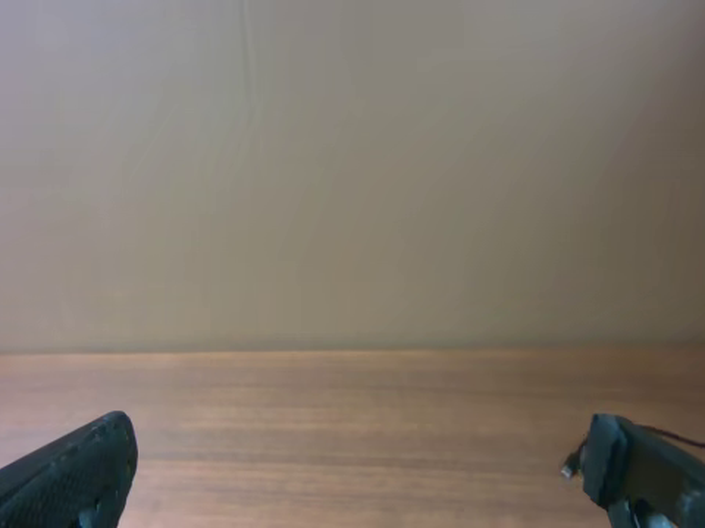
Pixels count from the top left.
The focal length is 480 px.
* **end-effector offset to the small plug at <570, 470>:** right 7.0 inches / down 10.7 inches / forward 9.3 inches
